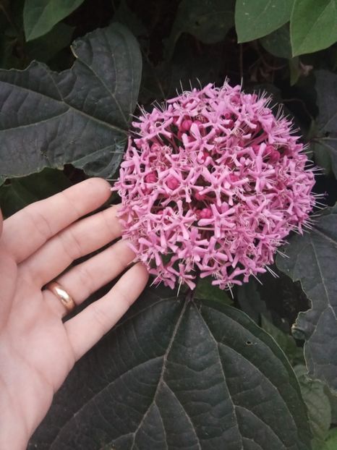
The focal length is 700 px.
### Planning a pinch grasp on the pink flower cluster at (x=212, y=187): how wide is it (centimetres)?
11.6

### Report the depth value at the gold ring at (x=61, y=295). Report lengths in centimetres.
41.5

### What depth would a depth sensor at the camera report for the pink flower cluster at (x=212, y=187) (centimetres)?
37.0

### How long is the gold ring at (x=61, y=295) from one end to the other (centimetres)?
2.1

